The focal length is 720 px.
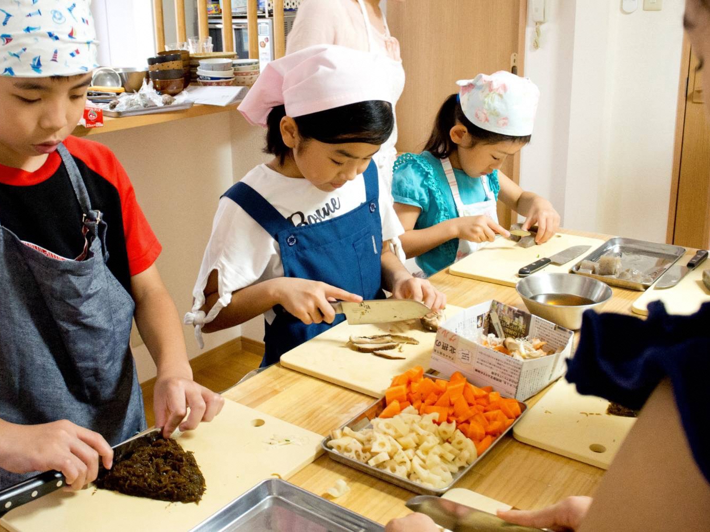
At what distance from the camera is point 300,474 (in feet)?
3.19

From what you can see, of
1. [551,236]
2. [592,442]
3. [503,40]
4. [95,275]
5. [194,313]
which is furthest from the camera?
[503,40]

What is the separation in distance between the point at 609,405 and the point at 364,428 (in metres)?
0.38

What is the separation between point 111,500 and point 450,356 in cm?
56

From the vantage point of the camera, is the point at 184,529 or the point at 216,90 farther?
the point at 216,90

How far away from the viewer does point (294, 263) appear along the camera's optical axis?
1.56m

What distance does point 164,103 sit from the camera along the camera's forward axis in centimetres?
245

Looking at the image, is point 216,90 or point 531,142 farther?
point 531,142

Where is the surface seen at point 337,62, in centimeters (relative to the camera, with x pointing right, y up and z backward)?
(-3, 40, -140)

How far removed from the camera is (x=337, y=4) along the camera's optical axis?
243cm

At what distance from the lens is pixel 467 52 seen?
12.1ft

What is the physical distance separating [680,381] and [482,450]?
0.60 metres

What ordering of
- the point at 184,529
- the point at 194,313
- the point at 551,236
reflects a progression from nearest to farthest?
the point at 184,529
the point at 194,313
the point at 551,236

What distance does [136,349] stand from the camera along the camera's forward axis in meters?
2.83

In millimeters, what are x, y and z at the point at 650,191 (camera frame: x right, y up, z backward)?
(1509, 383, -3734)

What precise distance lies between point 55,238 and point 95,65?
0.30 m

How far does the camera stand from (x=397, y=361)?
1276 millimetres

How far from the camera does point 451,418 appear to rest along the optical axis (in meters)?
1.05

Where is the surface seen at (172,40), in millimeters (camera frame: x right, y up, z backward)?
(-1391, 1719, -5455)

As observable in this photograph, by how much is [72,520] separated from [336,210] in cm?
95

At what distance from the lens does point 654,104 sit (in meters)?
3.57

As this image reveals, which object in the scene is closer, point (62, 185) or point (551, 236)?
point (62, 185)

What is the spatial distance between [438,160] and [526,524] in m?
1.56
